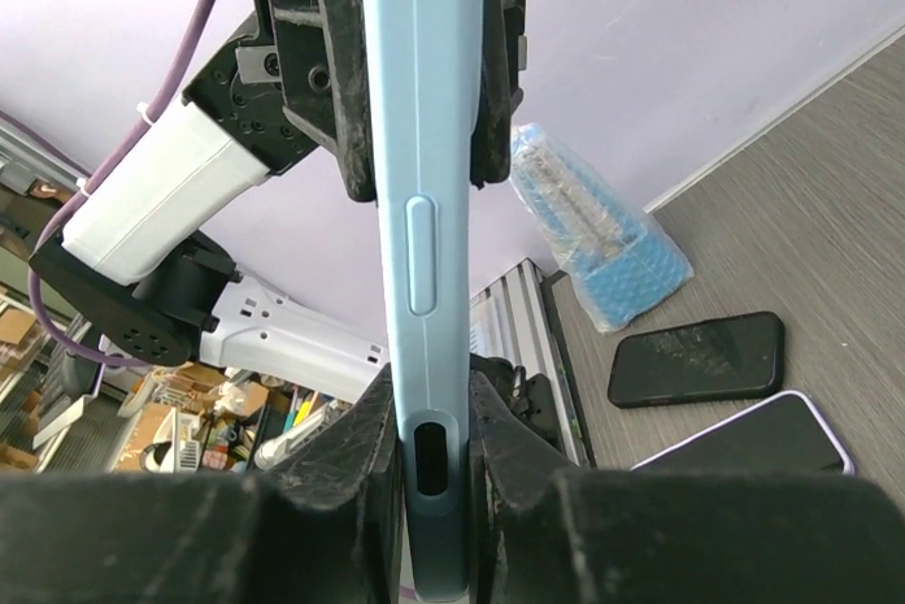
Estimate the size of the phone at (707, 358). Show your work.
True size ~ 14.8 cm
Edge pixels: (613, 365), (781, 353)
Size in pixels = sqrt((781 - 613)**2 + (365 - 353)**2) = 168 px
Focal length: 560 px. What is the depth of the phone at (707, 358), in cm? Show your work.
Distance = focal length * true size / size in pixels = 560 * 14.8 / 168 = 49.3 cm
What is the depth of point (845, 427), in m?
0.38
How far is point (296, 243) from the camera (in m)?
0.75
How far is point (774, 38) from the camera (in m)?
0.60
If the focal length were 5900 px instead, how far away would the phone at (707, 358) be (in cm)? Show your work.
Distance = focal length * true size / size in pixels = 5900 * 14.8 / 168 = 519.8 cm
